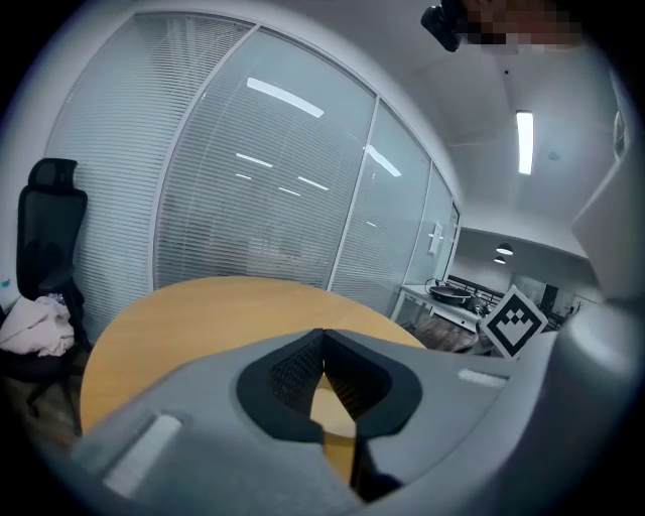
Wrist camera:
Input: In the actual world, the table located at x=190, y=312 is how far from the spot at x=387, y=219?
Output: 1.401m
Input: Estimate the camera's range to the table located at x=190, y=312.
Output: 0.343m
Input: Quick one: depth of the spot at x=365, y=230?
Output: 1.145m
Input: Give me the depth of the spot at x=447, y=244.
Output: 2.450m
Input: How far back from the lens is the spot at x=327, y=207?
Output: 0.934m
Input: Checking: how far is the spot at x=387, y=219 from my camera right now?
Output: 1.251m
